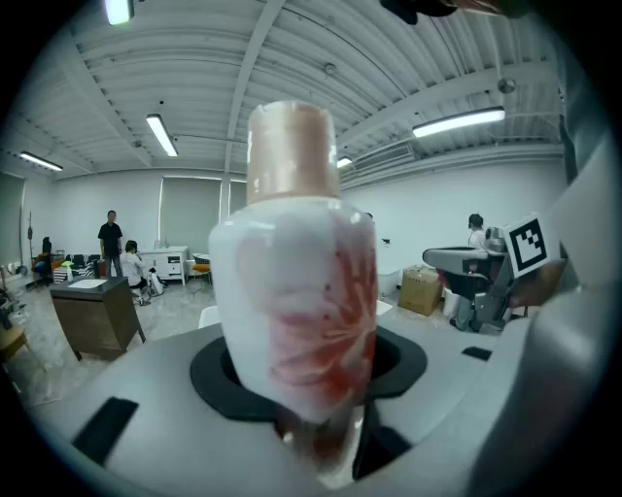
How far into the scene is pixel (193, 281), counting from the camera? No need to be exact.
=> Maybe 10 feet.
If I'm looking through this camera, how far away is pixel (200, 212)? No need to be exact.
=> About 11 feet from the camera.
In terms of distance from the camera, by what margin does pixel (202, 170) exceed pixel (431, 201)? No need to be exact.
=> That's about 2 feet.
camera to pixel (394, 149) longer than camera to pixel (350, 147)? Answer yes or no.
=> No
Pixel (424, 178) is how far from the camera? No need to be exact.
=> Pixel (424, 178) sits about 8 feet away.
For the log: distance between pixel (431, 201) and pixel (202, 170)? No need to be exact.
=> That's roughly 18 feet.
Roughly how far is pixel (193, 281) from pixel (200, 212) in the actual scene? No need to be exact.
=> The distance is about 6 feet.
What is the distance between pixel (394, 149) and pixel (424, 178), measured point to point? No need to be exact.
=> About 3 feet apart.
